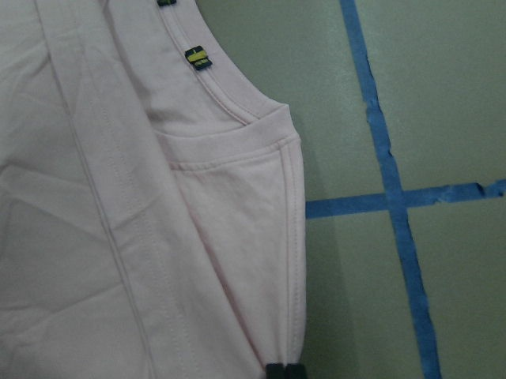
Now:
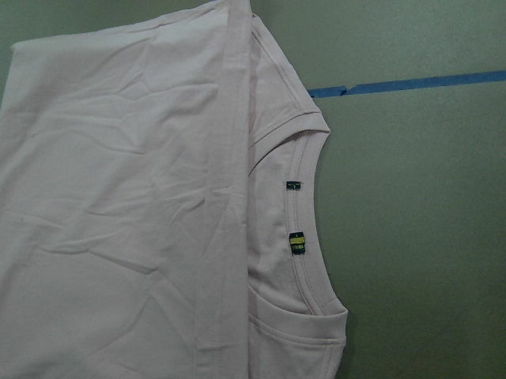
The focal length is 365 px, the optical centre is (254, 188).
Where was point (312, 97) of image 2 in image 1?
out of view
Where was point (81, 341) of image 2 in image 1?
out of view
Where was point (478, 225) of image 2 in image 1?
out of view
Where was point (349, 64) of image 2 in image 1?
out of view
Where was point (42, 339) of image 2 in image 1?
out of view
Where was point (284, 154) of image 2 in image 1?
out of view
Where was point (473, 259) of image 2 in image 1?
out of view
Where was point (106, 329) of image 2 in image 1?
out of view
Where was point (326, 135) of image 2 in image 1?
out of view
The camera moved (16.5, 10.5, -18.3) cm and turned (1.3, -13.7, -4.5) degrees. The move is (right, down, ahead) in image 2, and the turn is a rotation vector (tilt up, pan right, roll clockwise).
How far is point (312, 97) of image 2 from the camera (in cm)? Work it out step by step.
Match in image 1: out of view, so can't triangulate
Depth ≈ 34.2 cm
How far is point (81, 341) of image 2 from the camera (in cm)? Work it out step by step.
Match in image 1: out of view, so can't triangulate
Depth ≈ 31.2 cm
